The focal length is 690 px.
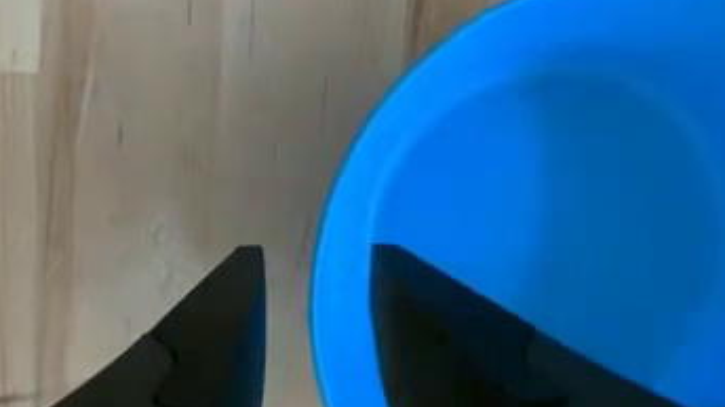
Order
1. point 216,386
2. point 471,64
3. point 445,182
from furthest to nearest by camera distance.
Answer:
point 445,182
point 471,64
point 216,386

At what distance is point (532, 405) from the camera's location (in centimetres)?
6.4

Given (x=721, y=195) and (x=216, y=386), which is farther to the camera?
(x=721, y=195)

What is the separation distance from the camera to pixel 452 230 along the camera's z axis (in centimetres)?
17.8

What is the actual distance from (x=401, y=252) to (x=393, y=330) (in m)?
0.014

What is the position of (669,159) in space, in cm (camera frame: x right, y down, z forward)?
(7.4, -1.1, 18.2)

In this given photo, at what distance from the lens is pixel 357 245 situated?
0.158 meters

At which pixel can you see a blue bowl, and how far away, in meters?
[629,195], 0.182 meters

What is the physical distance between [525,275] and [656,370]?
4.1cm

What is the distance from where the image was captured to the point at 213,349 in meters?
0.071

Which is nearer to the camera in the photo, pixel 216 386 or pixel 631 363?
pixel 216 386

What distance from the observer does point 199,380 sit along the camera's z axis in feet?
0.210

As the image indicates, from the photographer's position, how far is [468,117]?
0.566 feet

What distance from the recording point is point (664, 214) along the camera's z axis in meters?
0.184

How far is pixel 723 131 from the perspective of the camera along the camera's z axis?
171 millimetres

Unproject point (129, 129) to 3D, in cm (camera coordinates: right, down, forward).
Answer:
(-5.8, -1.8, 16.3)
